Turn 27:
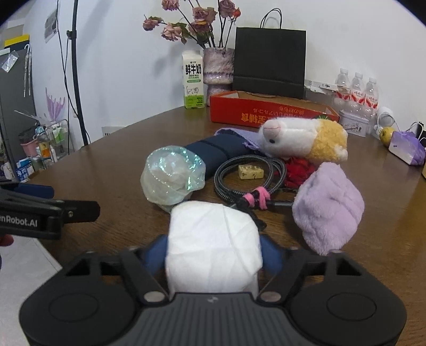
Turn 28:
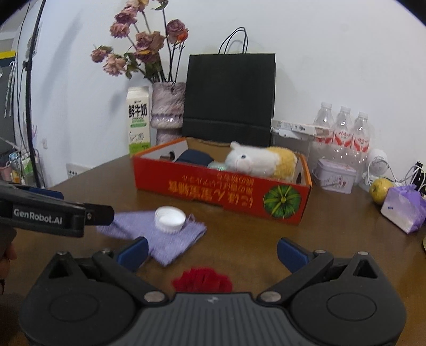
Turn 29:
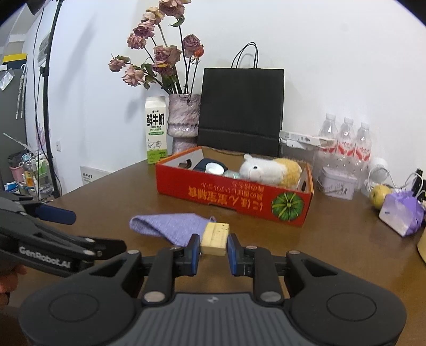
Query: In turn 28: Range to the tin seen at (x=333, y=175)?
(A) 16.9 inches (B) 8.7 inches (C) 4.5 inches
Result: (A) 16.9 inches
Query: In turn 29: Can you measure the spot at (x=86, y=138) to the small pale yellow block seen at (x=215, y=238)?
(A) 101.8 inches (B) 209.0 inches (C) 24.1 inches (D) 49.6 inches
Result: (D) 49.6 inches
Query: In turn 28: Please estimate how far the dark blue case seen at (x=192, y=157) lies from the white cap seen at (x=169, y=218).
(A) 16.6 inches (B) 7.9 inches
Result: (B) 7.9 inches
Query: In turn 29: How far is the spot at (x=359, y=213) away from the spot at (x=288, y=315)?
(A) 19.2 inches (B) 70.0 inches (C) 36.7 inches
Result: (A) 19.2 inches
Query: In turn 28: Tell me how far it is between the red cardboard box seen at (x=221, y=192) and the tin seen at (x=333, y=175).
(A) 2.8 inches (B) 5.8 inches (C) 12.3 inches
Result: (C) 12.3 inches
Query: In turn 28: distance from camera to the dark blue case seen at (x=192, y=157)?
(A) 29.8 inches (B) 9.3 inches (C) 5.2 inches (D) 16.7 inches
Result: (D) 16.7 inches
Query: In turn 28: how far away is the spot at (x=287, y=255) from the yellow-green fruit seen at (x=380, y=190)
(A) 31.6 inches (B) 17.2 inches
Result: (B) 17.2 inches
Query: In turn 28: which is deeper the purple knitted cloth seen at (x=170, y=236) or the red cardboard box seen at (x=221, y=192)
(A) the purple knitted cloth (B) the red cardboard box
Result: (B) the red cardboard box
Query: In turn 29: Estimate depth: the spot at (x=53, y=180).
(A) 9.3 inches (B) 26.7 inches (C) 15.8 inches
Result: (B) 26.7 inches
